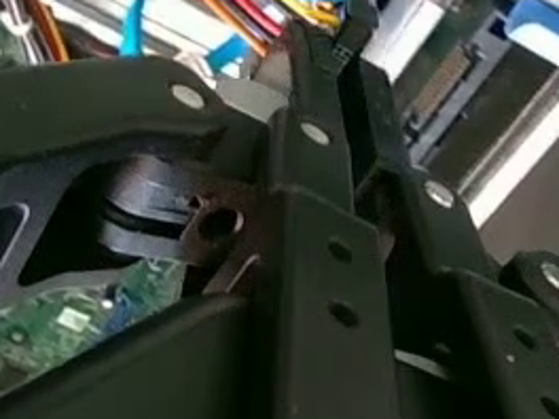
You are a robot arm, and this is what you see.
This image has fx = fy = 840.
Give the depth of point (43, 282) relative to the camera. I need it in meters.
Measured from the camera, point (43, 282) is 0.102 m away.
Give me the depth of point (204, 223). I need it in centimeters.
From the lens, point (204, 223) is about 11.7 cm away.
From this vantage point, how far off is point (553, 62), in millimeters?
In camera coordinates, point (553, 62) has a depth of 179 mm.
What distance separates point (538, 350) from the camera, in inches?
The camera is separated from point (538, 350) by 3.7 in.
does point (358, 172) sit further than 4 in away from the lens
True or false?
true
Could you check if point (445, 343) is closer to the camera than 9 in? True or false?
true
